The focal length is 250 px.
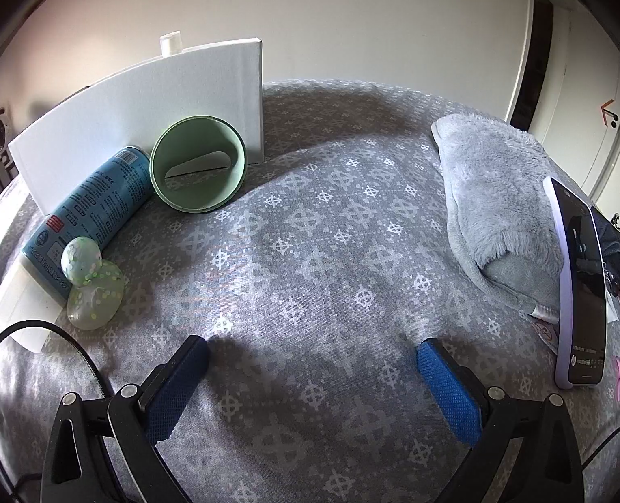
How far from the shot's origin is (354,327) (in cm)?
12.6

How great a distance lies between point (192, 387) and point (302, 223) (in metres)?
0.124

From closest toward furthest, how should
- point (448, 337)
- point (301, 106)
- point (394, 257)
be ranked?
point (448, 337), point (394, 257), point (301, 106)

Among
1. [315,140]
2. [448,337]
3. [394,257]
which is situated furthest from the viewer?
[315,140]

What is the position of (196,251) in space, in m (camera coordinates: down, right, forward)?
(-0.001, -0.075, 0.155)

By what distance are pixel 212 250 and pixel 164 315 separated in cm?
5.2

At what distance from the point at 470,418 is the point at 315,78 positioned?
24.17 inches

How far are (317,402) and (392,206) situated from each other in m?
0.152

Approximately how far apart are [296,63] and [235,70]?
0.415 m

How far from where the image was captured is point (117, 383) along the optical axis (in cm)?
9.5

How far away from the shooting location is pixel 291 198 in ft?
0.618

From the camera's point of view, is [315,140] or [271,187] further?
[315,140]

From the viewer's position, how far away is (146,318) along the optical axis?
4.81 inches

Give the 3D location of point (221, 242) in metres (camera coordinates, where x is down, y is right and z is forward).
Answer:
(-0.007, -0.059, 0.159)

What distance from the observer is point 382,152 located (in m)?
0.246

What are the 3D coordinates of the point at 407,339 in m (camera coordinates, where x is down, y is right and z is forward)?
(0.047, 0.053, 0.122)

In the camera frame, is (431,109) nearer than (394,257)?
No

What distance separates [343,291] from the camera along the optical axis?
140 millimetres

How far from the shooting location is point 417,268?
152 mm

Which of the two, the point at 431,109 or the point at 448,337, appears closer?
the point at 448,337

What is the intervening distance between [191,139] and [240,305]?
0.470 feet

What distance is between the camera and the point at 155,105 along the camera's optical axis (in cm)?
15.2

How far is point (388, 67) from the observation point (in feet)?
1.474
